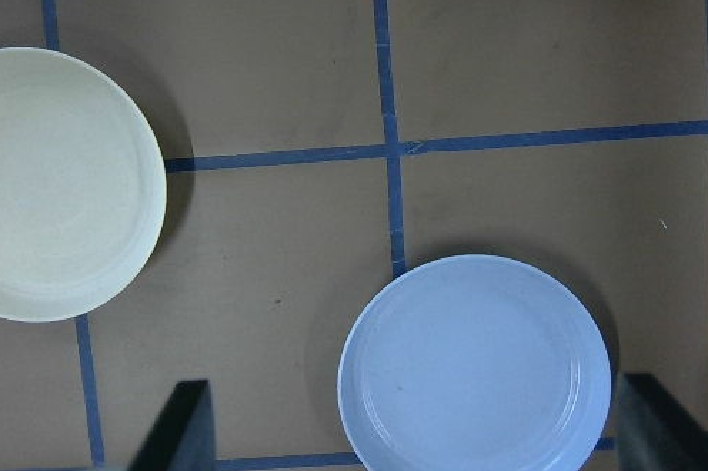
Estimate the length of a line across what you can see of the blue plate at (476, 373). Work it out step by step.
Real span ≈ 20.3 cm
Edges: (339, 374), (611, 374)
Span in the image = 611 − 339 = 272 px
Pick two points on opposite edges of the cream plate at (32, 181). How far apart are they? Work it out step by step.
Real span ≈ 20.4 cm
Edges: (34, 47), (34, 321)
Span in the image = 321 − 47 = 274 px
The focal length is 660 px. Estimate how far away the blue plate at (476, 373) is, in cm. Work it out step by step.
Distance = focal length × real span ÷ span in the image = 660 × 20.3 ÷ 272 = 49.3 cm
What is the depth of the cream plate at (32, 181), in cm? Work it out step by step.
Distance = focal length × real span ÷ span in the image = 660 × 20.4 ÷ 274 = 49.1 cm
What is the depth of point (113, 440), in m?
0.523
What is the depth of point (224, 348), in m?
0.514
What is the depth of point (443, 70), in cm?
48.9
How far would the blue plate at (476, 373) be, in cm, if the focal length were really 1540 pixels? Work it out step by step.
Distance = focal length × real span ÷ span in the image = 1540 × 20.3 ÷ 272 = 114.9 cm
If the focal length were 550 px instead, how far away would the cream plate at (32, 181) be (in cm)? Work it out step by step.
Distance = focal length × real span ÷ span in the image = 550 × 20.4 ÷ 274 = 40.9 cm
